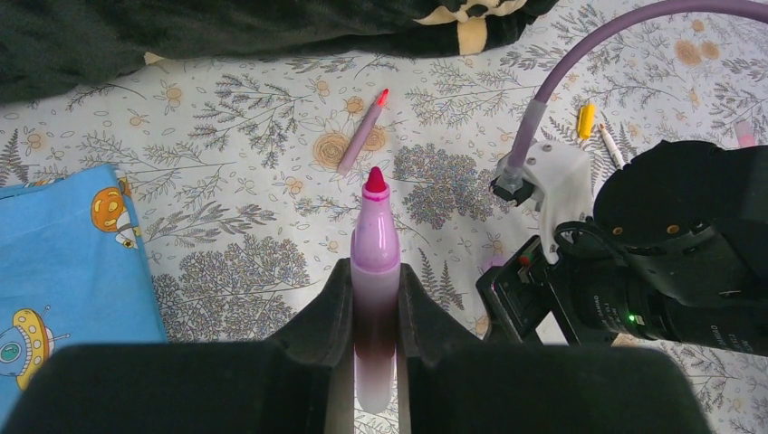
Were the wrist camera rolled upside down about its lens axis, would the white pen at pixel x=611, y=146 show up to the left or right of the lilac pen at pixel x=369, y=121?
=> left
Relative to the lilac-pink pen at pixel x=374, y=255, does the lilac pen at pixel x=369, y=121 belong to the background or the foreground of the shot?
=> the background
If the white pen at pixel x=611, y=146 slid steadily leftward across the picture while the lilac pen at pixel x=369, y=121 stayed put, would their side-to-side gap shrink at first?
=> yes
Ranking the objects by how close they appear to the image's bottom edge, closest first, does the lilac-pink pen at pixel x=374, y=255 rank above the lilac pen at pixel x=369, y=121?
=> yes
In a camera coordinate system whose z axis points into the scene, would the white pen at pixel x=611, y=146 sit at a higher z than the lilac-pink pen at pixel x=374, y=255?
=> yes
